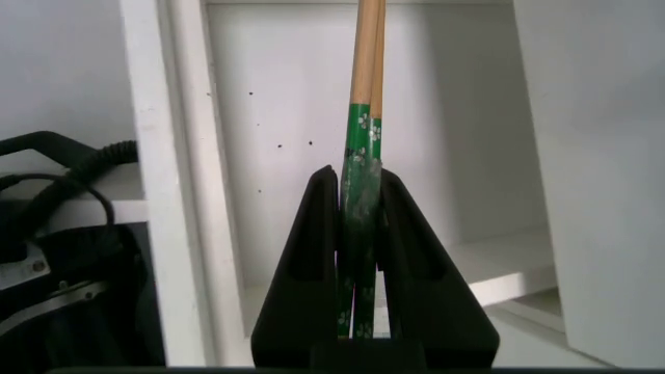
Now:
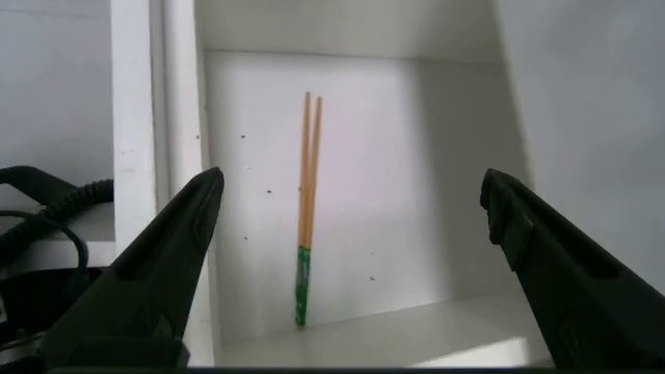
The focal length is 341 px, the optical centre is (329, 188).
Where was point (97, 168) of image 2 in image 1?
[111, 131]
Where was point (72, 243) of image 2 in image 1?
[99, 202]
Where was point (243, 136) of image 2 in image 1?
[251, 93]
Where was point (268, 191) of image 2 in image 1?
[279, 146]
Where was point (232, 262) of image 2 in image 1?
[248, 214]
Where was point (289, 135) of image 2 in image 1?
[296, 89]
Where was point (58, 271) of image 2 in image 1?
[89, 229]
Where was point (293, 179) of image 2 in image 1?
[302, 133]
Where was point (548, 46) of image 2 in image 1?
out of view
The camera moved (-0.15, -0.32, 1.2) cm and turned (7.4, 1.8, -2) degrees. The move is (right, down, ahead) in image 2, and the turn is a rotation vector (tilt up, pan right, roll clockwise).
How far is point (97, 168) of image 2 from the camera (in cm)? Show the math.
Same point in image 1: (111, 131)
Lens distortion: small
Corrected for the turn = (111, 131) rotated by (-7.4, -1.8, 2) degrees = (100, 167)
Shift in x = 100 - 97 = 3 px, too small to triangulate
Depth ≈ 62.0 cm
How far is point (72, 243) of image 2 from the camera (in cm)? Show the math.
Same point in image 1: (99, 202)
Lens distortion: small
Corrected for the turn = (99, 202) rotated by (-7.4, -1.8, 2) degrees = (79, 239)
Shift in x = 79 - 72 = 7 px, too small to triangulate
Depth ≈ 39.2 cm
